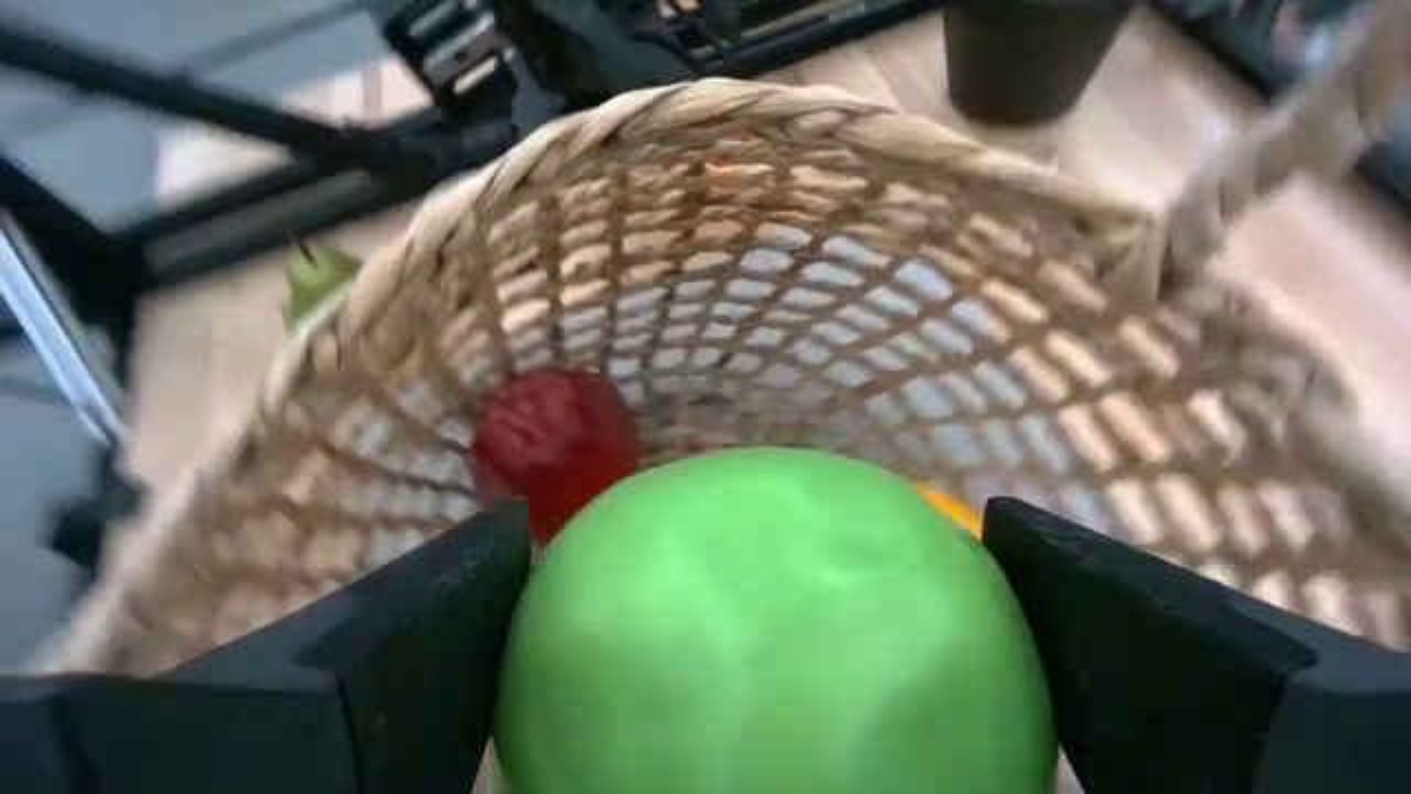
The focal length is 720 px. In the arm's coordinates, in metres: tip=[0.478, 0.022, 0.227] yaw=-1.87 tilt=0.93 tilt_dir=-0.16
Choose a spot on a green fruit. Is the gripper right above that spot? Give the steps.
Green fruit: at (772, 647)
Where the gripper would land: (769, 522)
Error right in the picture ≈ 0.002 m
Error up in the picture ≈ -0.026 m
Picture right, in the arm's axes = (cos(yaw), sin(yaw)) = (cos(-1.87), sin(-1.87)) = (-0.295, -0.956)
Picture up, in the arm's axes = (-sin(yaw), cos(yaw)) = (0.956, -0.295)
Move = error right · picture right + error up · picture up = 0.002 · (-0.295, -0.956) + (-0.026) · (0.956, -0.295) = (-0.025, 0.006) m
Target = tip + move = (0.478, 0.022) + (-0.025, 0.006) = (0.453, 0.028) m
Distance to move = √((-0.025)² + 0.006²) = 0.026 m
Lined up (within 0.02 m)? 0.026 ≥ 0.02, so no
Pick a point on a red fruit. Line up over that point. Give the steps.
Red fruit: at (556, 448)
Where the gripper would land: (769, 522)
Error right in the picture ≈ -0.096 m
Error up in the picture ≈ 0.093 m
Picture right, in the arm's axes = (cos(yaw), sin(yaw)) = (cos(-1.87), sin(-1.87)) = (-0.295, -0.956)
Picture up, in the arm's axes = (-sin(yaw), cos(yaw)) = (0.956, -0.295)
Move = error right · picture right + error up · picture up = -0.096 · (-0.295, -0.956) + 0.093 · (0.956, -0.295) = (0.117, 0.064) m
Target = tip + move = (0.478, 0.022) + (0.117, 0.064) = (0.595, 0.086) m
Distance to move = √(0.117² + 0.064²) = 0.133 m
Lined up already (within 0.02 m)? 0.133 ≥ 0.02, so no
